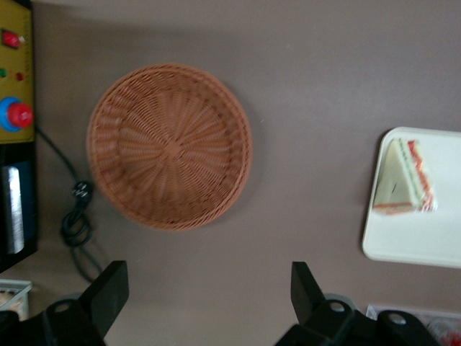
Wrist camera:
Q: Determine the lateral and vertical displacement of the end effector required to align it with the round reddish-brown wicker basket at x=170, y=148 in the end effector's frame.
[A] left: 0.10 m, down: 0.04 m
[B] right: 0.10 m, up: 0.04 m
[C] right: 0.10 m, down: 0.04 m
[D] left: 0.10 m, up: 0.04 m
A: D
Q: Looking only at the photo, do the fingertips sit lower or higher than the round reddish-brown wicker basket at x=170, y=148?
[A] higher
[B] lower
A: B
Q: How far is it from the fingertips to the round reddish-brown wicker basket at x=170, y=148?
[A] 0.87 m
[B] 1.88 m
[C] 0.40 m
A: C
